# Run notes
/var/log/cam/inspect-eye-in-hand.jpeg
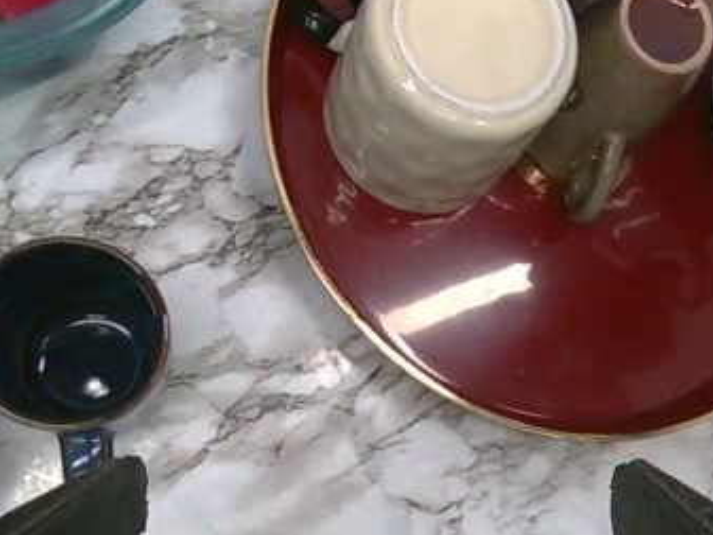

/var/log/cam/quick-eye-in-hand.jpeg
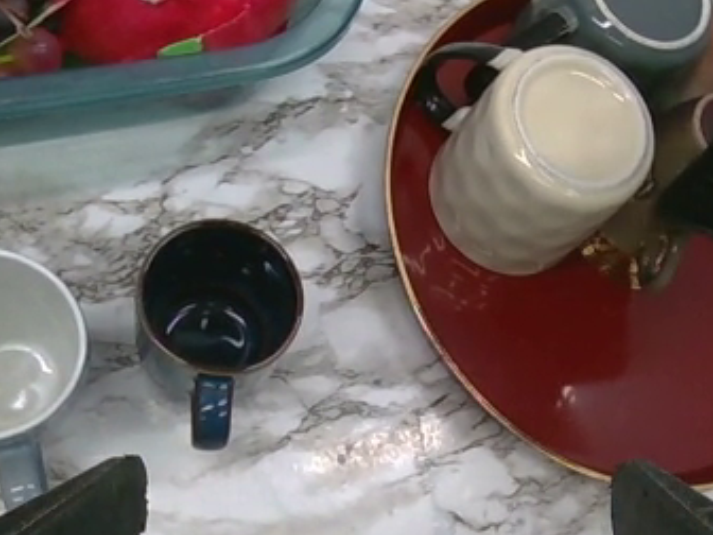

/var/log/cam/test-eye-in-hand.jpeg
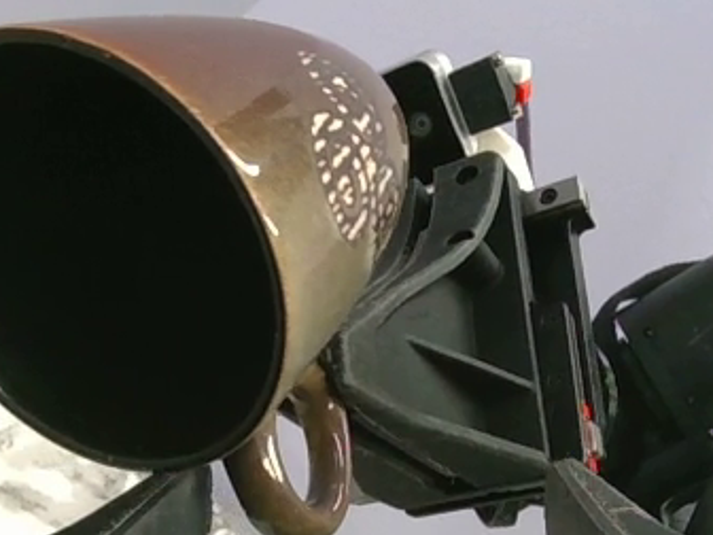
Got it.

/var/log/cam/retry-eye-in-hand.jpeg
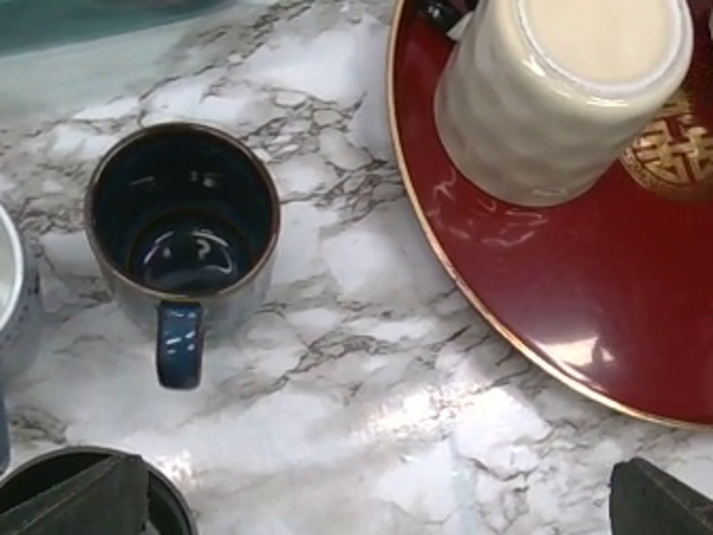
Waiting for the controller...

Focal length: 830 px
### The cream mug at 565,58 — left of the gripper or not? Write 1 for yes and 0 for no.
0

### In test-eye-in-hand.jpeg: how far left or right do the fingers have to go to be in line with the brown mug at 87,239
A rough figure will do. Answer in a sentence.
Relative to the jaws, the side-to-side position of the brown mug at 87,239 is 5 centimetres to the left.

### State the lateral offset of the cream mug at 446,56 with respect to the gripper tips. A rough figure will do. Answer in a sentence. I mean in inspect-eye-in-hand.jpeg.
Measured left/right from the fingertips, the cream mug at 446,56 sits 2 centimetres to the right.

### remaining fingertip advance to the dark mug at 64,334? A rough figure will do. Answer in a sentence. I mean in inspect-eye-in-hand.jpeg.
Measured along the approach axis, the fingertips are short of the dark mug at 64,334 by 14 centimetres.

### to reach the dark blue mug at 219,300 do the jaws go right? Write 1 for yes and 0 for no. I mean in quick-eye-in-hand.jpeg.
0

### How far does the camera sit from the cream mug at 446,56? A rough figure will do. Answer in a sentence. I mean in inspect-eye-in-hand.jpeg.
From the lens, the cream mug at 446,56 is about 30 centimetres away.

